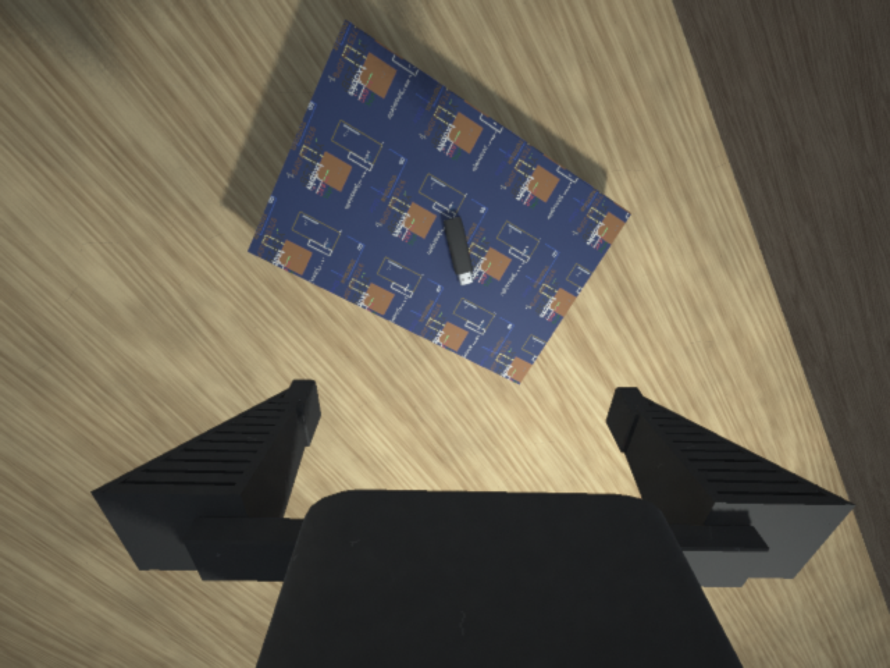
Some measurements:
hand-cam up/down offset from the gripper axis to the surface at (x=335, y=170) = Up 0.050 m
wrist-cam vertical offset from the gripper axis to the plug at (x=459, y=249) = Up 0.009 m
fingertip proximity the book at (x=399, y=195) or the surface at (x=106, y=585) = The book at (x=399, y=195)
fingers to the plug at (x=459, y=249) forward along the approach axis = 0.123 m
